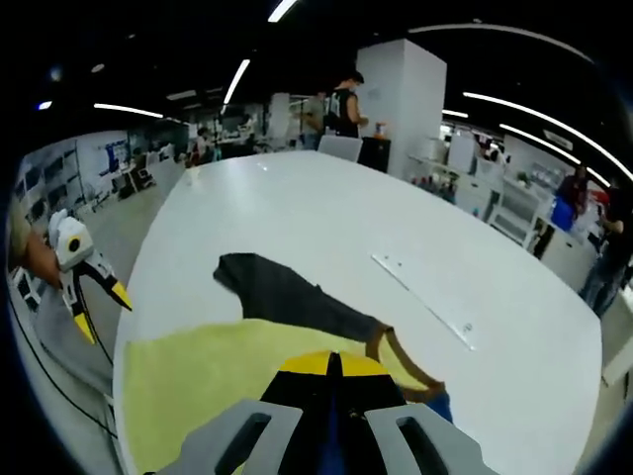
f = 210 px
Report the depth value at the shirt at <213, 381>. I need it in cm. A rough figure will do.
Approx. 20 centimetres

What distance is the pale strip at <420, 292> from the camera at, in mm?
Approx. 364 millimetres

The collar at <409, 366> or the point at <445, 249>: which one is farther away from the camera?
The point at <445, 249>

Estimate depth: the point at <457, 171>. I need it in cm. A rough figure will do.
Approx. 176 centimetres

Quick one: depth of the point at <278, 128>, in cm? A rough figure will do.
Approx. 470 centimetres

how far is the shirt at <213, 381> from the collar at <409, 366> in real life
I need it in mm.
Approx. 263 millimetres

